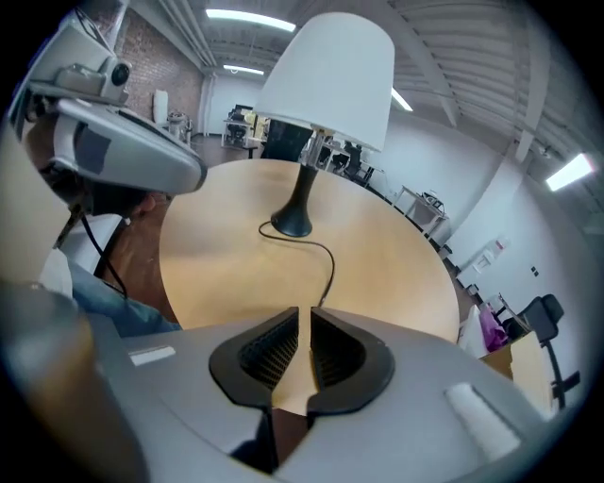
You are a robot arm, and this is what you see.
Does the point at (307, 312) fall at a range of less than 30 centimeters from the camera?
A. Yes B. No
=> A
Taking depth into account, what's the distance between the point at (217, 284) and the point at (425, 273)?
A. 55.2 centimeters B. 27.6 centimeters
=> A
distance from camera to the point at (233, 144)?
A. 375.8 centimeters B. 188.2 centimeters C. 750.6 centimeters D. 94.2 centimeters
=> A
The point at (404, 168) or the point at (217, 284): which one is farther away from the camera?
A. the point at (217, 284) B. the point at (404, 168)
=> B
